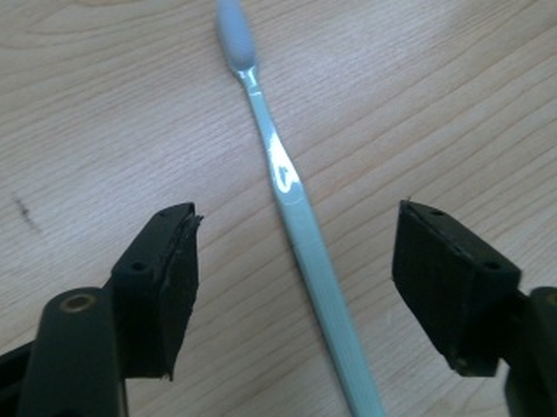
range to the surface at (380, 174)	166 millimetres
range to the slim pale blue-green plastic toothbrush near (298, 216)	156 millimetres
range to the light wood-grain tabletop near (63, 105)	151 millimetres
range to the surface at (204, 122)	158 millimetres
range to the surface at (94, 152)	153 millimetres
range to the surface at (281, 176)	157 millimetres
